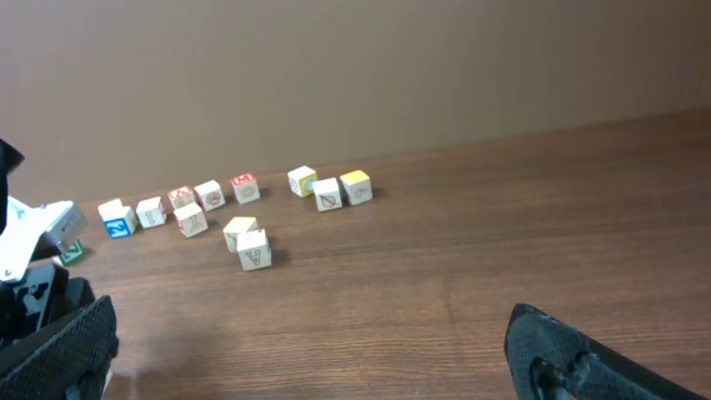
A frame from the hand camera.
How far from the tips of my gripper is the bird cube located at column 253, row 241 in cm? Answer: 33.8 cm
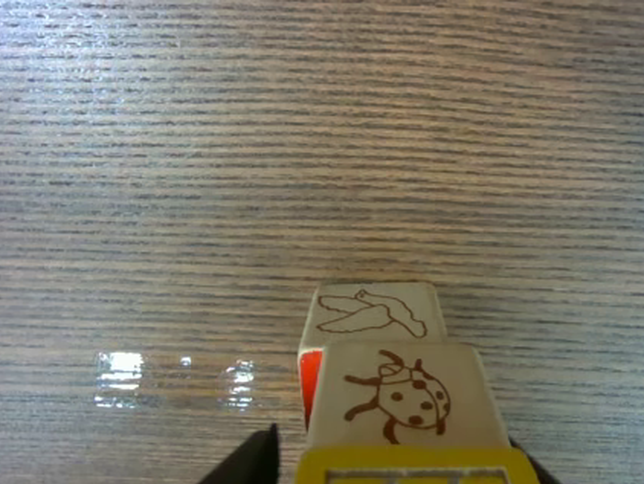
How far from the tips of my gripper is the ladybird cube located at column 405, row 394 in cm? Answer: 2.4 cm
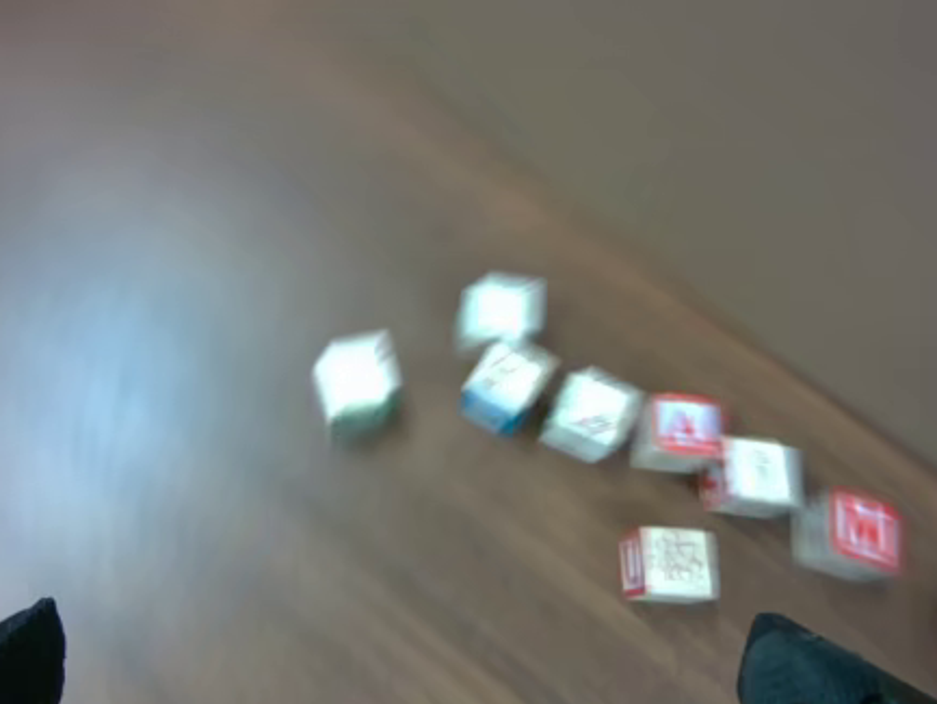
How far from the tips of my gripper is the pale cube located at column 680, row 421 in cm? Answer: 27.5 cm
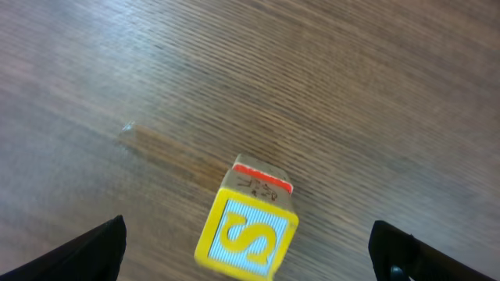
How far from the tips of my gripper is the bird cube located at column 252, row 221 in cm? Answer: 1.1 cm
